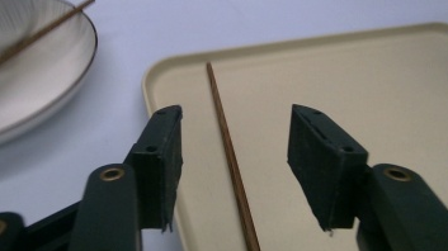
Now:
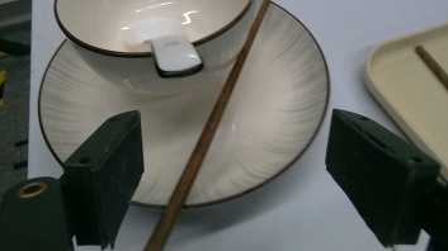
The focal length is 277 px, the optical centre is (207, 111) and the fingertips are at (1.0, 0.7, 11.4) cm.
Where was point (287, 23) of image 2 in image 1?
[88, 33]
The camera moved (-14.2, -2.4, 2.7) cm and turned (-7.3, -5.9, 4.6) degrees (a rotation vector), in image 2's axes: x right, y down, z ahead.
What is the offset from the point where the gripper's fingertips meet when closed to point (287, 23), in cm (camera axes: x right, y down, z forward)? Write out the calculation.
In image 1: (88, 33)
Lens distortion: small
With the camera's turn undone = (88, 33) rotated by (7.3, 5.9, -4.6) degrees = (109, 6)
Shift in x = 109 - 287 = -178 px
Pixels from centre = 109 - 207 = -98 px
Depth = (focal length * move right - pixels from centre * move ahead) / shift = (277 * (-14.2) - (-98) * 2.7) / (-178) = (-3933.4 - (-264.6)) / (-178) = -3668.8 / (-178) = 20.6 cm
Right of the camera = (x - centre x) * depth / focal length = (287 - 207) * 20.6 / 277 = 5.9 cm
Down from the camera = (y - centre y) * depth / focal length = (23 - 111) * 20.6 / 277 = -6.5 cm
From the fingertips = (right, down, depth) - fingertips = (5.9, -6.5, 20.6) - (1.0, 0.7, 11.4) = (4.9, -7.2, 9.2) cm
Is that point where the fingertips would close? no
